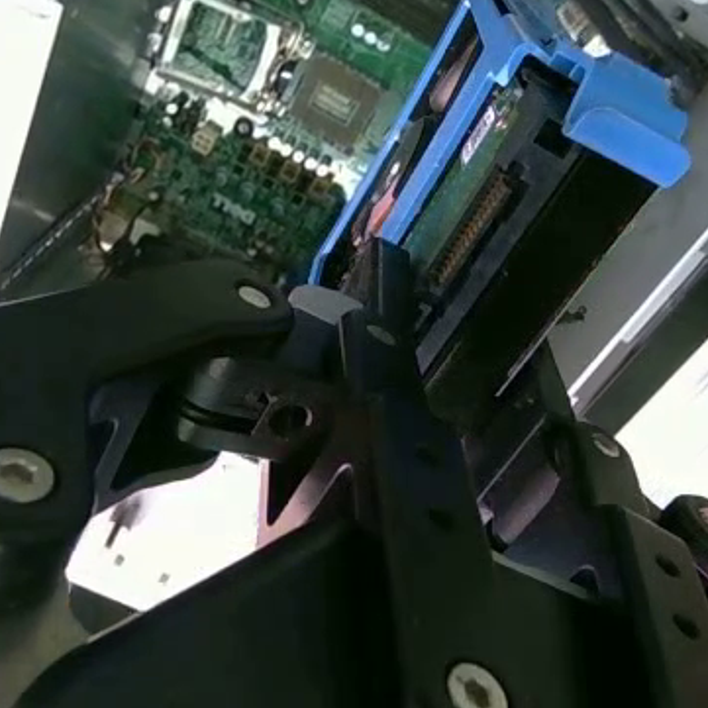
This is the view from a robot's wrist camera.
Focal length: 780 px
* **the processor chip located at (336, 99) width:** 1.6 in
* **camera depth of the processor chip located at (336, 99):** 16.0 in
